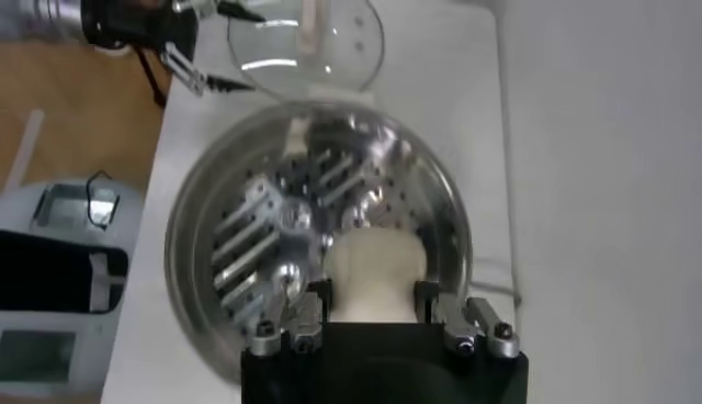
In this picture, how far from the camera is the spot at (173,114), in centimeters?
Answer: 57.1
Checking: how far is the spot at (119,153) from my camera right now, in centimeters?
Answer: 127.1
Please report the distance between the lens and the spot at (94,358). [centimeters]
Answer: 87.0
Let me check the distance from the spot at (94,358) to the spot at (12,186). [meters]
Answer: 0.738
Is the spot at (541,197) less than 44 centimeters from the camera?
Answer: no
